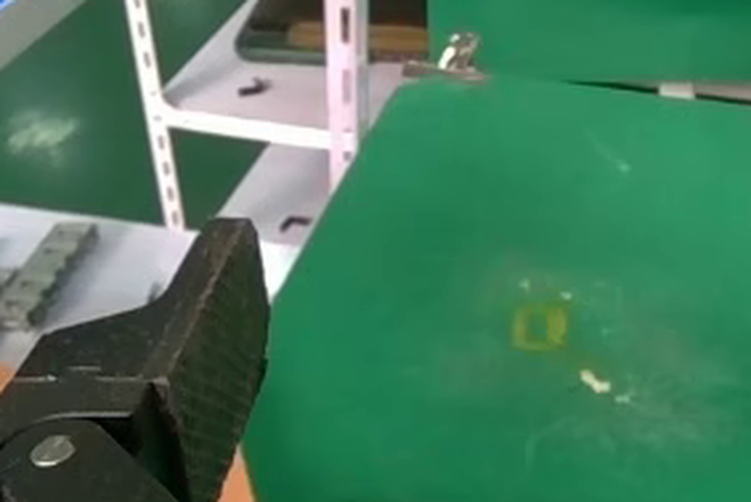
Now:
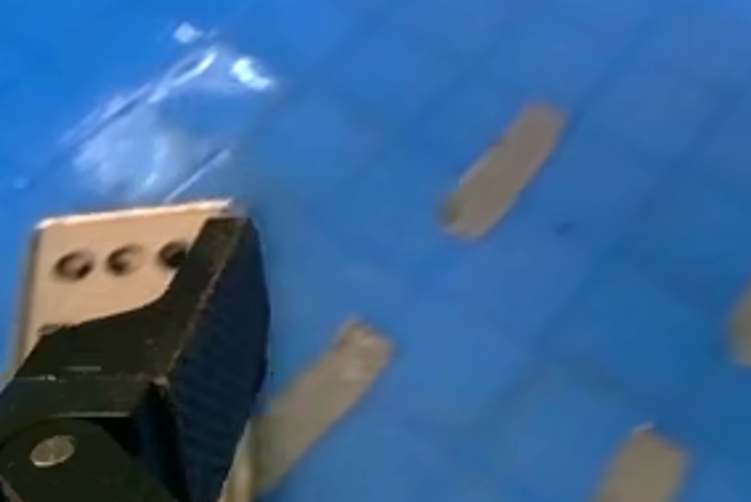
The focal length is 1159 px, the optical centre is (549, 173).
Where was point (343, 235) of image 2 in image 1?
out of view
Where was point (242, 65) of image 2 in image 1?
out of view
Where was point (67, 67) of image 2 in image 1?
out of view
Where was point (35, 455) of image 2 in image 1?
on the gripper
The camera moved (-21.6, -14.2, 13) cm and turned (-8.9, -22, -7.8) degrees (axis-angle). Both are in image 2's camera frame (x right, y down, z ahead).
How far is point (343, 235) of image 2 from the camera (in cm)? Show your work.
Match in image 1: out of view, so can't triangulate
Depth: about 28.0 cm
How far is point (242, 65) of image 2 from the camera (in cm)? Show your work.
Match in image 1: out of view, so can't triangulate
Depth: about 32.0 cm
